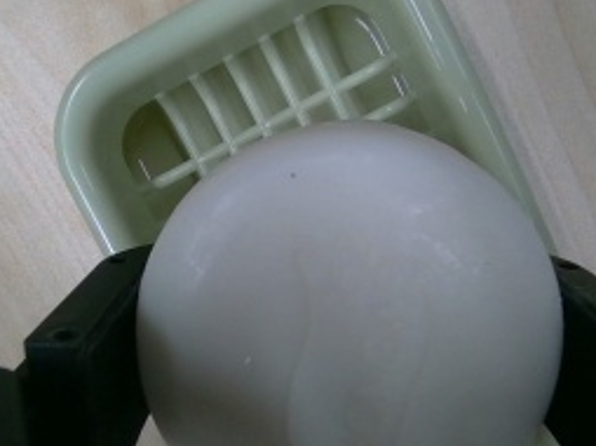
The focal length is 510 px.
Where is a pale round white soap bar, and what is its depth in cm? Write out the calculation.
Pixel: (350, 299)
Edges: (139, 321), (559, 321)
Span in pixels = 559 - 139 = 420 px
Real span ≈ 6.1 cm
Distance from the camera = focal length × real span / span in pixels = 510 × 6.1 / 420 = 7.4 cm
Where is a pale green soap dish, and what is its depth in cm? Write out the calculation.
Pixel: (320, 43)
Edges: (61, 108), (485, 99)
Span in pixels = √((485 - 61)² + (108 - 99)²) = 424 px
Real span ≈ 8.6 cm
Distance from the camera = focal length × real span / span in pixels = 510 × 8.6 / 424 = 10.3 cm
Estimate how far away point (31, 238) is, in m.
0.144
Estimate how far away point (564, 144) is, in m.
0.134
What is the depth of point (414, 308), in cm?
6.7
